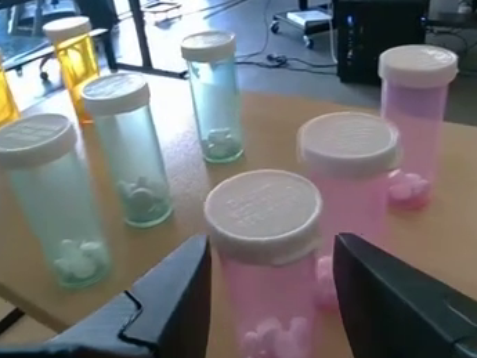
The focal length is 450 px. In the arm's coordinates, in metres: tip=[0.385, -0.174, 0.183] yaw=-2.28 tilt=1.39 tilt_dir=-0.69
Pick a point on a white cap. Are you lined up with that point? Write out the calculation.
White cap: at (263, 203)
Spot straight below the gripper: (280, 251)
Gap right in the image ≈ -0.003 m
Gap up in the image ≈ 0.005 m
Image right, in the arm's axes = (cos(yaw), sin(yaw)) = (cos(-2.28), sin(-2.28)) = (-0.651, -0.759)
Image up, in the arm's axes = (-sin(yaw), cos(yaw)) = (0.759, -0.651)
Move = gap right * image right + gap up * image up = -0.003 * (-0.651, -0.759) + 0.005 * (0.759, -0.651) = (0.006, -0.001) m
Goal = tip + move = (0.385, -0.174) + (0.006, -0.001) = (0.391, -0.175) m
Length of the move = sqrt(0.006^2 + (-0.001)^2) = 0.006 m
Lined up (within 0.02 m)? 0.006 < 0.02, so yes
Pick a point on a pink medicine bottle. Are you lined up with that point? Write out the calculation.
Pink medicine bottle: at (349, 140)
Spot straight below the gripper: (280, 251)
Gap right in the image ≈ 0.021 m
Gap up in the image ≈ 0.020 m
Image right, in the arm's axes = (cos(yaw), sin(yaw)) = (cos(-2.28), sin(-2.28)) = (-0.651, -0.759)
Image up, in the arm's axes = (-sin(yaw), cos(yaw)) = (0.759, -0.651)
Move = gap right * image right + gap up * image up = 0.021 * (-0.651, -0.759) + 0.020 * (0.759, -0.651) = (0.002, -0.029) m
Goal = tip + move = (0.385, -0.174) + (0.002, -0.029) = (0.387, -0.203) m
Length of the move = sqrt(0.002^2 + (-0.029)^2) = 0.029 m
Lined up (within 0.02 m)? 0.029 >= 0.02, so no
